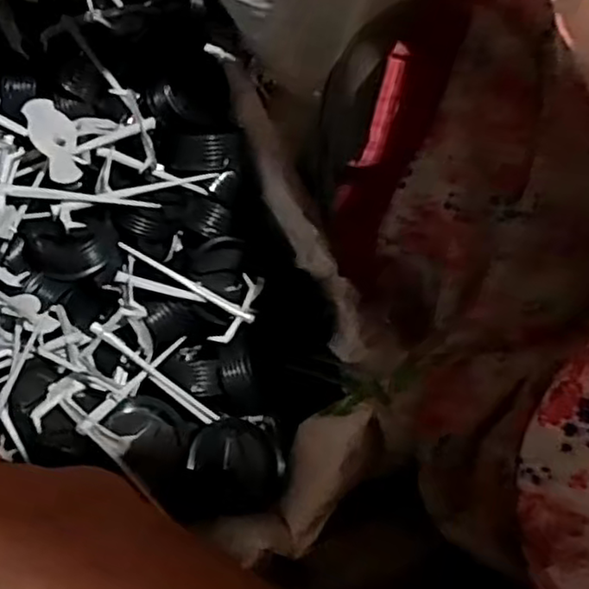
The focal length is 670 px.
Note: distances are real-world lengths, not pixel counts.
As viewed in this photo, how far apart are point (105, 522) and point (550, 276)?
30.7cm

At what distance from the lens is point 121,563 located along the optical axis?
9.31 inches

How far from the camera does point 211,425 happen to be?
0.517 metres

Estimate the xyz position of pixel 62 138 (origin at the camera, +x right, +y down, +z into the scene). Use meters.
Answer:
(-0.176, -0.118, 0.478)

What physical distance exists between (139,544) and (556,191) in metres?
0.297

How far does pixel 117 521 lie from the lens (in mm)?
250

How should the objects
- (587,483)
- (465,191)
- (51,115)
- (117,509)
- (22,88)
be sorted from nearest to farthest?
(117,509) → (587,483) → (465,191) → (51,115) → (22,88)

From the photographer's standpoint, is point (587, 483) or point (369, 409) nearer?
point (587, 483)

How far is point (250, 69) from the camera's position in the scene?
0.593 m

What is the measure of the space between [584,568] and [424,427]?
21.2cm

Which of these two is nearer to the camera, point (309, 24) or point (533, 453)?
point (533, 453)

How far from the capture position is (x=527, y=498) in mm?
321

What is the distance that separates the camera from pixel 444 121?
0.387 m

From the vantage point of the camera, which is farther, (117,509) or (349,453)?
(349,453)

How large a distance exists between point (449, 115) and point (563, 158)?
68 millimetres

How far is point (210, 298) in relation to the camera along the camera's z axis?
1.744 feet

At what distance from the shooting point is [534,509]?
0.312 m

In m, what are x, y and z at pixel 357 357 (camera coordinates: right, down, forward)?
(0.043, 0.051, 0.563)

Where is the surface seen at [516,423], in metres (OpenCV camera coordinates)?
(0.126, 0.078, 0.442)

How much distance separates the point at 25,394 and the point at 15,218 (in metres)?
0.138

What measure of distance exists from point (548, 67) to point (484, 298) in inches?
5.23

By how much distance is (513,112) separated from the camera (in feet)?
1.279

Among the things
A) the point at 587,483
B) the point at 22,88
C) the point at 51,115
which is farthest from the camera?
the point at 22,88
